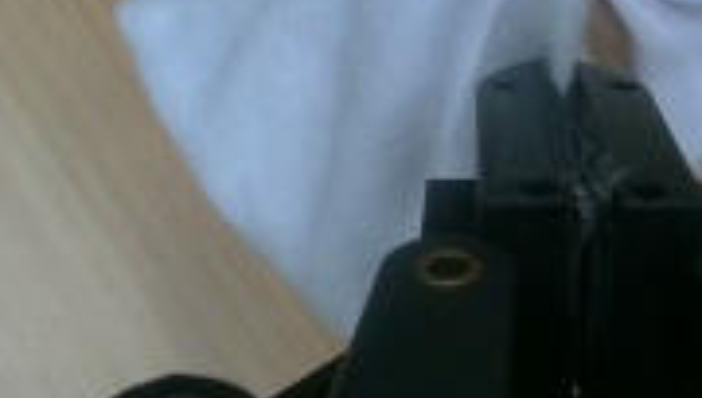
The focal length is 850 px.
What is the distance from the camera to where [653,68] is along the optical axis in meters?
0.196

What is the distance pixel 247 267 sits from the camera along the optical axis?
0.665 ft

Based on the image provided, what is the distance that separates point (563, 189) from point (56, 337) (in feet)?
0.496

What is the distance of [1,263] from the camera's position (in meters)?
0.207

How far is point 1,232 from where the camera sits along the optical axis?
20.9 centimetres

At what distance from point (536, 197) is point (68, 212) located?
0.502 feet

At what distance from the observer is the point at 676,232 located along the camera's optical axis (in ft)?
0.246

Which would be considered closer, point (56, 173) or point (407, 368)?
point (407, 368)

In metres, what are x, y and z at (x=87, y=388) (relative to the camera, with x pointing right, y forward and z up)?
(-0.056, 0.199, -0.040)

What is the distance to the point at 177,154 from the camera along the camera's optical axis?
0.211m

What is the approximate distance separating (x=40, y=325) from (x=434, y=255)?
149 mm

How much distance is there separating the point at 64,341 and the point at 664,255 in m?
0.157

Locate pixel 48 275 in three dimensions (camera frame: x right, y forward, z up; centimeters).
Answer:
(-6.7, 20.6, -1.6)

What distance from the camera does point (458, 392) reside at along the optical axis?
0.199ft

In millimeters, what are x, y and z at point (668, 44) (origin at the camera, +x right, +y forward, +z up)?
(77, 195, 37)

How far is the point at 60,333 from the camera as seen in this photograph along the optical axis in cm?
20.2

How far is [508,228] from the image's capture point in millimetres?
79

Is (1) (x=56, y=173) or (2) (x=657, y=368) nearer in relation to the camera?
(2) (x=657, y=368)

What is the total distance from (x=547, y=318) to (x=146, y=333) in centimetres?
13.6

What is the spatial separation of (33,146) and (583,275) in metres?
0.166
